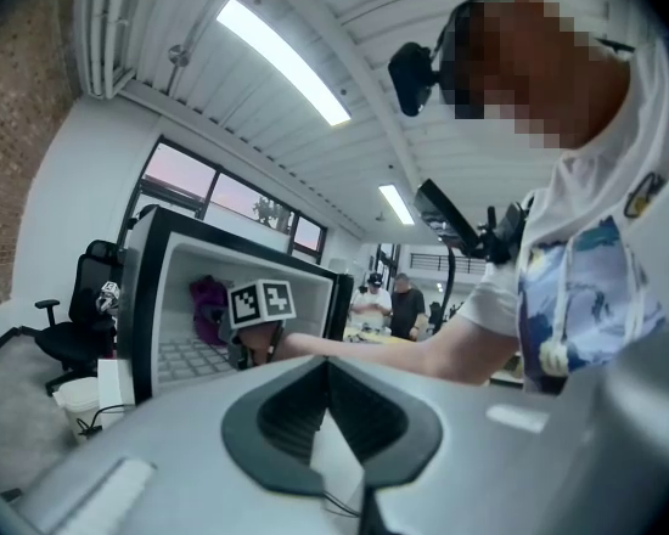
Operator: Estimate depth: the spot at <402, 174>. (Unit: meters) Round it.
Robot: I'd say 2.2 metres.
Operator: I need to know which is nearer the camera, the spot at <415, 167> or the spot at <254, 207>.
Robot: Going with the spot at <415, 167>.
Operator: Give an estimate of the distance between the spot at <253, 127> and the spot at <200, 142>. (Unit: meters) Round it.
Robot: Roughly 0.7 metres.
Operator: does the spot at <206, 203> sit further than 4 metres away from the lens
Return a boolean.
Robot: False
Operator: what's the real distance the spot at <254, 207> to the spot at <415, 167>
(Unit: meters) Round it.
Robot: That's roughly 2.3 metres.
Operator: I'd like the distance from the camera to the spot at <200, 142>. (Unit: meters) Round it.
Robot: It's roughly 1.6 metres from the lens.
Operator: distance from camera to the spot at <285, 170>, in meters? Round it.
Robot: Somewhere near 2.5 metres.
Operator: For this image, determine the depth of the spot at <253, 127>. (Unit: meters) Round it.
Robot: 1.7 metres or so.
